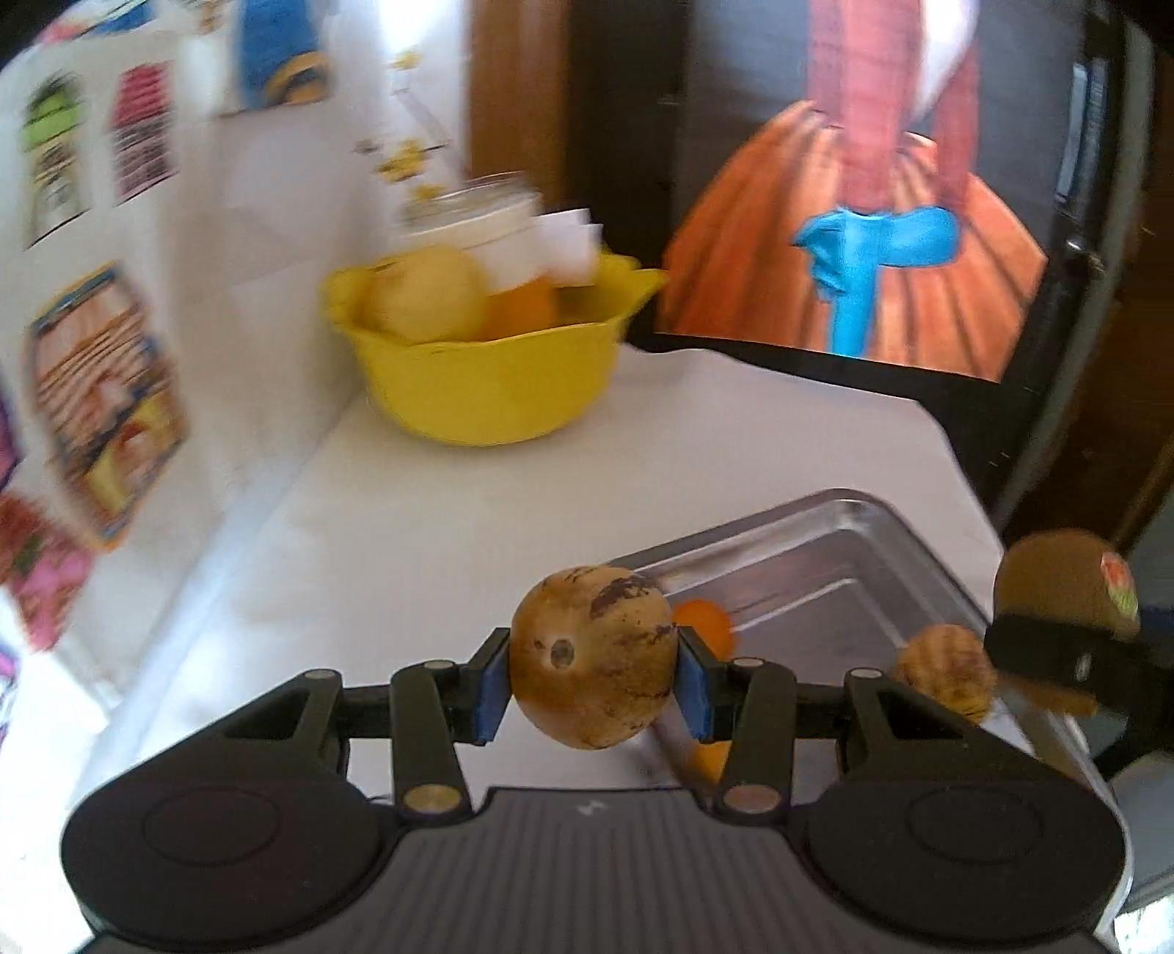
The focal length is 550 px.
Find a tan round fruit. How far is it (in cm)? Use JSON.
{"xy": [593, 634], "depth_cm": 12.8}
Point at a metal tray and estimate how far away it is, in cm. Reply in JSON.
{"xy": [825, 581], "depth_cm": 26.3}
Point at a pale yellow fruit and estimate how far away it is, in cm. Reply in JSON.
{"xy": [430, 293], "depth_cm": 22.6}
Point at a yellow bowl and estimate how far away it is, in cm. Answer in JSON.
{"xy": [507, 389], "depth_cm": 27.7}
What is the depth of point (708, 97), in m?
0.472
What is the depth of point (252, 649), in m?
0.218
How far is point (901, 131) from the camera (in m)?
0.472
